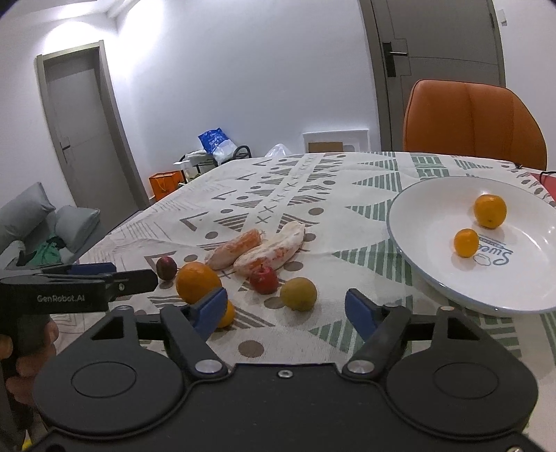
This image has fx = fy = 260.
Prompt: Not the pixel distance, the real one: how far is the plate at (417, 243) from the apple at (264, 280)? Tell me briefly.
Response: Close to 138 millimetres.

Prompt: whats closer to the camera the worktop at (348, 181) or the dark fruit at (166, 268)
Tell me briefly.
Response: The dark fruit is nearer the lens.

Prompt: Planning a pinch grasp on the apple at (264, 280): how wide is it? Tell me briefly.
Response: roughly 25 millimetres

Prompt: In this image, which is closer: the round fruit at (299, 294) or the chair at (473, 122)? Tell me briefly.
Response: The round fruit.

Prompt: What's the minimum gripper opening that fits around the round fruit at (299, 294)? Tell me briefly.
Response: Probably around 29 millimetres.

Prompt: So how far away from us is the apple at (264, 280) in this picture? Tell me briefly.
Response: About 213 millimetres.

